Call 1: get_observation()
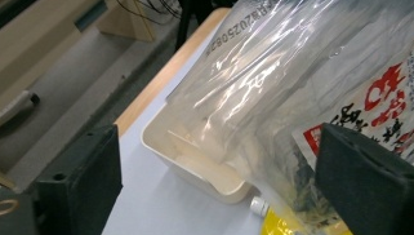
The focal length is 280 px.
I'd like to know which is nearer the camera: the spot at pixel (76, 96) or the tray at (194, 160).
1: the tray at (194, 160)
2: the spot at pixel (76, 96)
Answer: 1: the tray at (194, 160)
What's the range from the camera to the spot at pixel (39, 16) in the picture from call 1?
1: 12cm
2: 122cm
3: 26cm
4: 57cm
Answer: 2: 122cm
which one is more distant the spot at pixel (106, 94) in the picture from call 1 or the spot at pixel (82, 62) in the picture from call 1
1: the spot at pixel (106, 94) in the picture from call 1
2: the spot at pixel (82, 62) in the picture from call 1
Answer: 2: the spot at pixel (82, 62) in the picture from call 1
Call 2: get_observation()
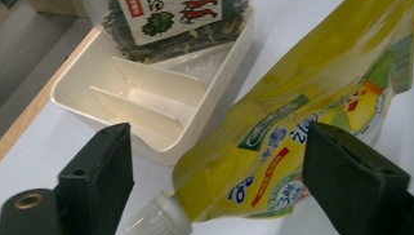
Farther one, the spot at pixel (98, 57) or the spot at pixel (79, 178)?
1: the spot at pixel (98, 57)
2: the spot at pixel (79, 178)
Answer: 1: the spot at pixel (98, 57)
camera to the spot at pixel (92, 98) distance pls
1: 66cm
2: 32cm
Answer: 2: 32cm
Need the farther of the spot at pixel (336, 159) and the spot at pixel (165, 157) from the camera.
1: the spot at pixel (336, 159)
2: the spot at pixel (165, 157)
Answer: 2: the spot at pixel (165, 157)
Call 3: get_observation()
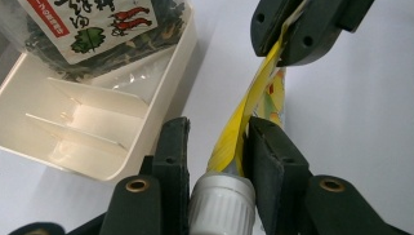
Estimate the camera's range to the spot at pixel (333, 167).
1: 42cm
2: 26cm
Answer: 2: 26cm
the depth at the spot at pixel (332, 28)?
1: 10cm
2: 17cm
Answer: 1: 10cm
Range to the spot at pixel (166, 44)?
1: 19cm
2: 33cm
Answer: 2: 33cm
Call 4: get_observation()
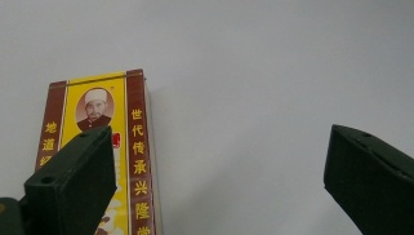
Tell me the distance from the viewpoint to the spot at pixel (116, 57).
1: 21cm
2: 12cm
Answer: 1: 21cm
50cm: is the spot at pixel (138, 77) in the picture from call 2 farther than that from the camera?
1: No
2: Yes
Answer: 1: No
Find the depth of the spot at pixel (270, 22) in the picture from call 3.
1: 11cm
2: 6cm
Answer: 1: 11cm
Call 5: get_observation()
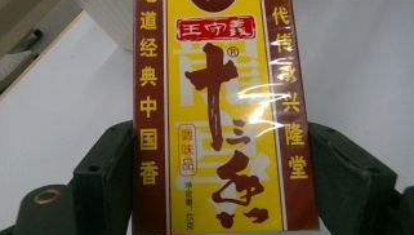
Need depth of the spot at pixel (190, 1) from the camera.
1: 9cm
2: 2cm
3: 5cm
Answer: 1: 9cm
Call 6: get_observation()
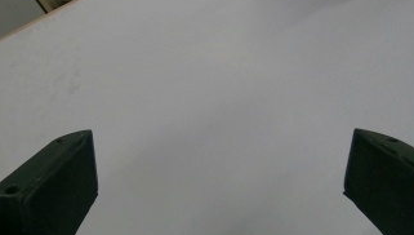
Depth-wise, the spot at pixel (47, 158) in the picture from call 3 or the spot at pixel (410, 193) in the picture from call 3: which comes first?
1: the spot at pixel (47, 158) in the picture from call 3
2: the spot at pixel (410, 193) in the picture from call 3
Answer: 2: the spot at pixel (410, 193) in the picture from call 3
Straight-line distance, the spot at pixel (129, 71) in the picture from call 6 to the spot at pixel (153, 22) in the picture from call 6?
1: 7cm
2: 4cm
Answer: 1: 7cm
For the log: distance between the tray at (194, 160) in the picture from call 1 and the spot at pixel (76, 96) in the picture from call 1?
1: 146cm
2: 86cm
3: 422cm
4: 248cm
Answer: 1: 146cm
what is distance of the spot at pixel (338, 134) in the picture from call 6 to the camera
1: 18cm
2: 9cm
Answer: 1: 18cm
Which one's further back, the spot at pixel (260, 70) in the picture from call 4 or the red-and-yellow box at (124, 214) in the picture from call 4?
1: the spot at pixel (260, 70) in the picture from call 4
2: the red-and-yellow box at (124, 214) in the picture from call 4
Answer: 1: the spot at pixel (260, 70) in the picture from call 4
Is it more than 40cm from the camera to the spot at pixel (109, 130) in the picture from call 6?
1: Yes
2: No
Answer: 2: No
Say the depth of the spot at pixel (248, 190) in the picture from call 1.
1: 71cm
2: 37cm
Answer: 2: 37cm
